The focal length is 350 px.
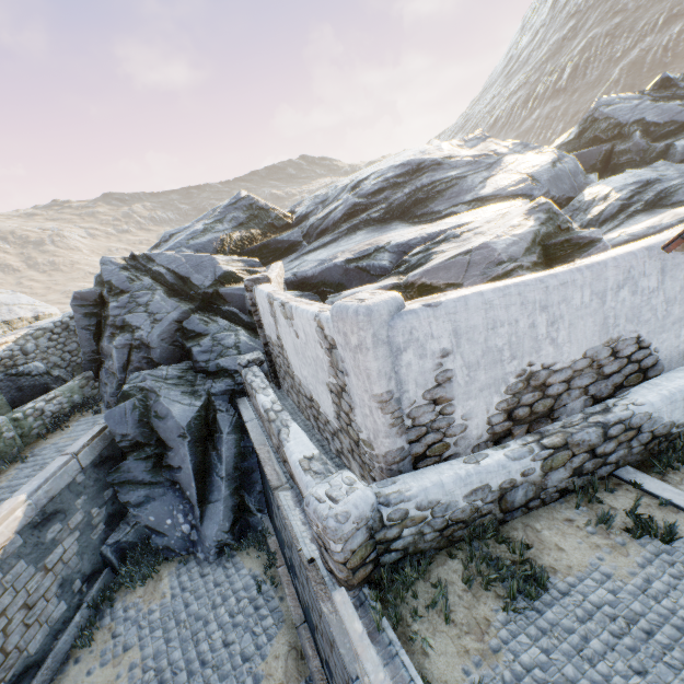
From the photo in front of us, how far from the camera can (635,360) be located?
205 inches

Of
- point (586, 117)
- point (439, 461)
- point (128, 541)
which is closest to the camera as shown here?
point (439, 461)

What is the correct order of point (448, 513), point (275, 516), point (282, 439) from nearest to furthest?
1. point (448, 513)
2. point (282, 439)
3. point (275, 516)

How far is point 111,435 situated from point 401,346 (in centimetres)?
995

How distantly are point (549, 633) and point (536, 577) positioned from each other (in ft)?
1.72

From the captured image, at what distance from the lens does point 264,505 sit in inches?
383

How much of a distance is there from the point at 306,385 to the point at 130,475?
21.2 feet

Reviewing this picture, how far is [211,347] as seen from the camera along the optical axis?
10.7 m

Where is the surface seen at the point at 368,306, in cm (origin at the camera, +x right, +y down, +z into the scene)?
(29, -39, 386)

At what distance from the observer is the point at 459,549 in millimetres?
4437

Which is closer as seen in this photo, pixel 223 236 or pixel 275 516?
pixel 275 516

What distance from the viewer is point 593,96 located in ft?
224

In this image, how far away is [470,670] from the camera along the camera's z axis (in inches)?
130

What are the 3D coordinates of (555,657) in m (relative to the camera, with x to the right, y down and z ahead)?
(1.98, 2.92, 3.26)

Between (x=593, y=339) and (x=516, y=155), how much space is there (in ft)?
52.5

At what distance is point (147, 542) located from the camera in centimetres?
987

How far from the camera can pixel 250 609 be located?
767 centimetres

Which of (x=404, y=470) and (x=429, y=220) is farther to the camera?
(x=429, y=220)

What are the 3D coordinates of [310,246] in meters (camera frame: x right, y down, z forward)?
(-1.58, -4.69, 17.19)

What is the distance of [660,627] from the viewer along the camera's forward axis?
3.31 meters

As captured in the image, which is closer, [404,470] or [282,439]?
[404,470]

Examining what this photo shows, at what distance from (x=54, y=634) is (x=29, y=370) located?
765cm

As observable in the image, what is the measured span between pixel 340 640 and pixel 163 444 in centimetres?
799
